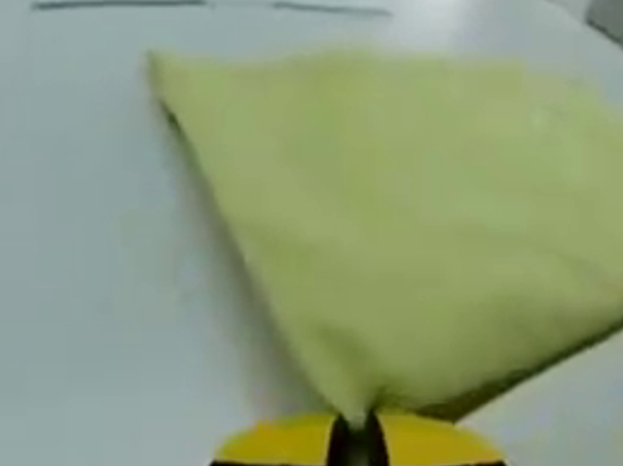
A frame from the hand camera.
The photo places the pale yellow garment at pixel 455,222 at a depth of 19.2 cm.
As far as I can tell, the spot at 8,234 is 15.3 cm from the camera.
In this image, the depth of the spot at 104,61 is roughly 24.7 cm.
